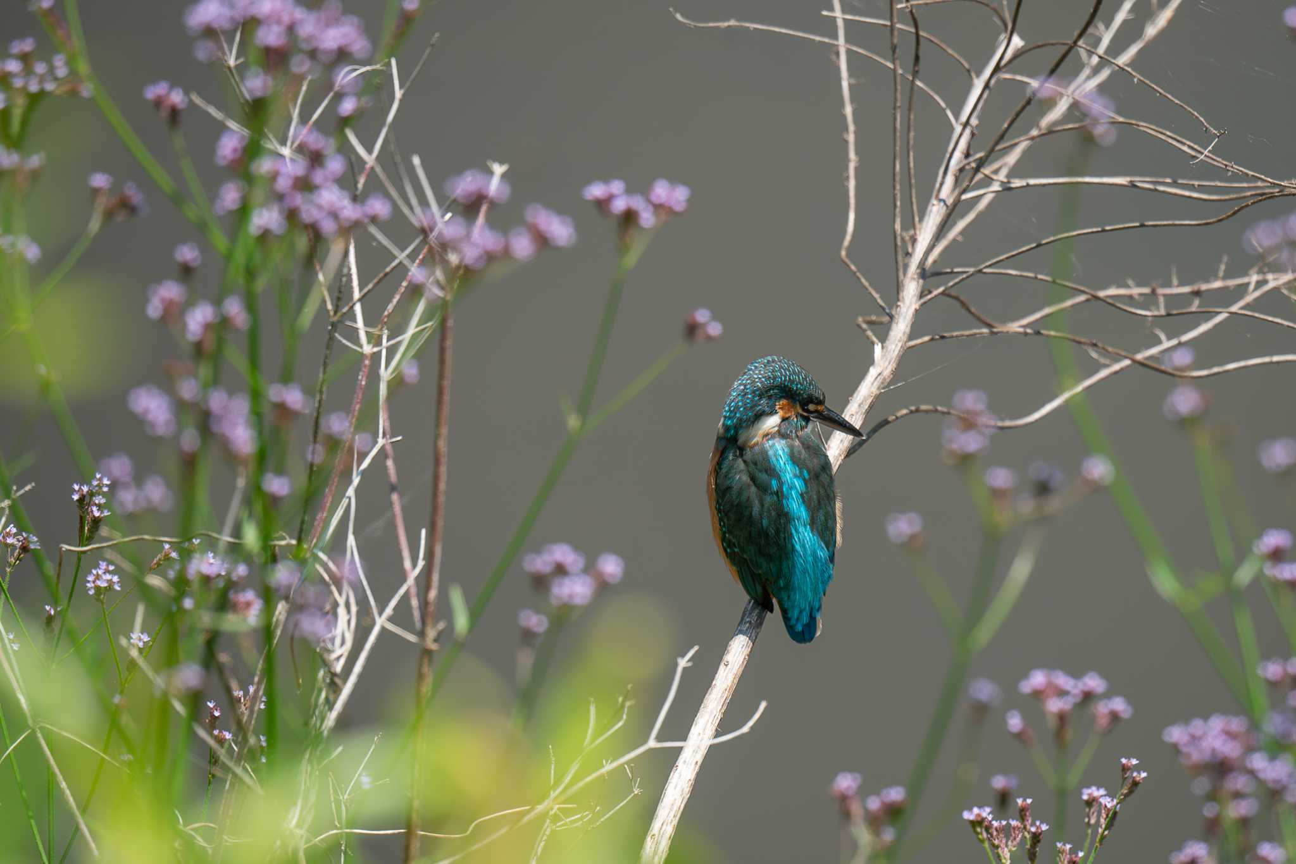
The out-of-focus flower at [1084, 105] has a depth from the camera of 68.4 cm.
The estimate for the length of the out-of-focus flower at [1084, 105] is 4.0 cm.
